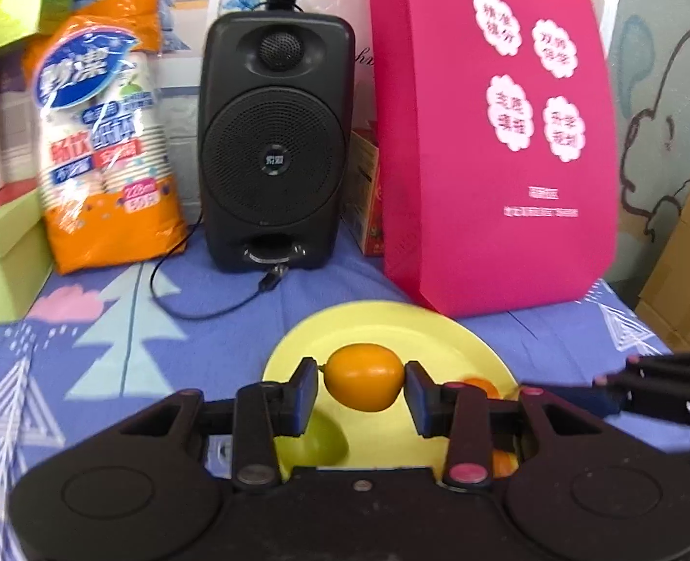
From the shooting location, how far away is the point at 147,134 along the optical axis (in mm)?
280

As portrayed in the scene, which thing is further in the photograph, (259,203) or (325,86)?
(259,203)

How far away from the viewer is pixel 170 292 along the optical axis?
0.297m

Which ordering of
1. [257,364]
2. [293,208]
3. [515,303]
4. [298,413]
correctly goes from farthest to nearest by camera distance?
[515,303] > [293,208] > [257,364] > [298,413]

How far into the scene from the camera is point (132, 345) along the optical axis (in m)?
0.246

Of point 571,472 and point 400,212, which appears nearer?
point 571,472

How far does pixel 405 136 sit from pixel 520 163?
0.117 metres

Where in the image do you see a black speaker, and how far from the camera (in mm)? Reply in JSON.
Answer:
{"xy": [274, 144], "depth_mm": 270}

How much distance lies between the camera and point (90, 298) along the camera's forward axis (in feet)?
0.891

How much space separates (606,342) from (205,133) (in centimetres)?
43.9

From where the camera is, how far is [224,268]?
327mm

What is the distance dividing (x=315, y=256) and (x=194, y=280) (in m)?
0.116

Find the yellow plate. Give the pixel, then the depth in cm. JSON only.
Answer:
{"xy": [386, 322], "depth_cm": 29.5}

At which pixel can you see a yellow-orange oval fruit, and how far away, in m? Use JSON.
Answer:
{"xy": [364, 376], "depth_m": 0.141}

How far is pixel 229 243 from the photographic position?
1.024 ft

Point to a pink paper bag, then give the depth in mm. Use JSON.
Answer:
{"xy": [498, 138], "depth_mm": 278}

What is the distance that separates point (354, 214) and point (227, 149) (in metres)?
0.172

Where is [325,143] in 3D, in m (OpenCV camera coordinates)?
(-0.016, -0.111, 0.281)

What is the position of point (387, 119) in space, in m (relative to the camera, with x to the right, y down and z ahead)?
(0.035, -0.136, 0.286)

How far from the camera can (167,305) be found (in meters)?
0.284

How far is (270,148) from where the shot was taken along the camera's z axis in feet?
0.890
